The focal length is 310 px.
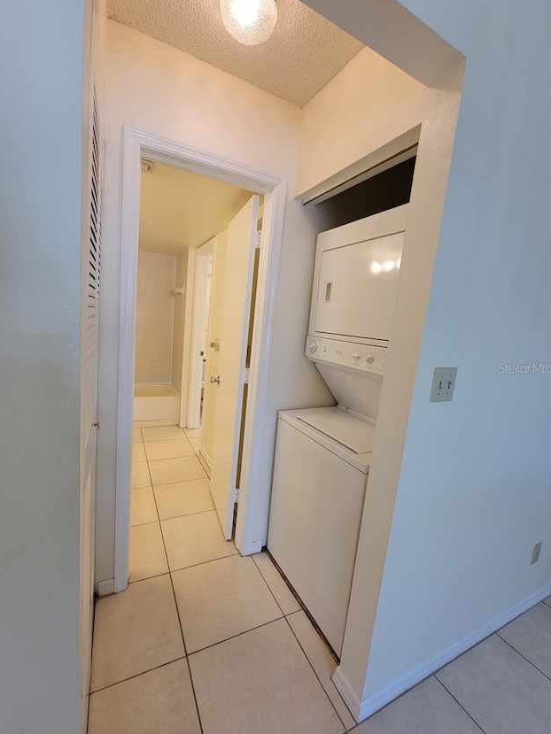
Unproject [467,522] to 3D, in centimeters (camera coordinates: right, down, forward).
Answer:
(77, 62, 123)

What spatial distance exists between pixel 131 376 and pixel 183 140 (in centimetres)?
109

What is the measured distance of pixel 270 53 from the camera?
126 centimetres

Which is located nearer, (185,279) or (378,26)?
(378,26)

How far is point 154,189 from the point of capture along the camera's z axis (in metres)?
2.03

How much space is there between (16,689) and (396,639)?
1.16 meters

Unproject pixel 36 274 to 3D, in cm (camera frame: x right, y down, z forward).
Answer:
(-43, -17, 55)

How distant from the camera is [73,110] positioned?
535 mm

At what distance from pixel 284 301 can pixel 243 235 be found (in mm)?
508

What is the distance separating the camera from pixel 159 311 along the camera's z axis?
4.45 metres

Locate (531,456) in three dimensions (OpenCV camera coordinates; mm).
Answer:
(1149, 403, 1383)

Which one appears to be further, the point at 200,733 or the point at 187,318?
the point at 187,318

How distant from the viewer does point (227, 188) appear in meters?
1.93

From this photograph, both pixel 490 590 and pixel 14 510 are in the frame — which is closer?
pixel 14 510

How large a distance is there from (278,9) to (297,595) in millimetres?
2510

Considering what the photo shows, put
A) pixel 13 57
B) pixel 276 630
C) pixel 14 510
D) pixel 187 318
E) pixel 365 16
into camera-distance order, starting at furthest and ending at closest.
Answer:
pixel 187 318
pixel 276 630
pixel 365 16
pixel 14 510
pixel 13 57

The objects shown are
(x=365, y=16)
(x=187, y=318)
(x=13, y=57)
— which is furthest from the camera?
(x=187, y=318)

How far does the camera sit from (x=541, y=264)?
112cm

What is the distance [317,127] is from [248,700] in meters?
2.43

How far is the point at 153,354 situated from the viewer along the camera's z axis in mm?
4535

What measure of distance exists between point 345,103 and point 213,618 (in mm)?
2373

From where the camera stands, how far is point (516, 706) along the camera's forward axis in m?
1.20

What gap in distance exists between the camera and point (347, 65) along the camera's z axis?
1291 millimetres
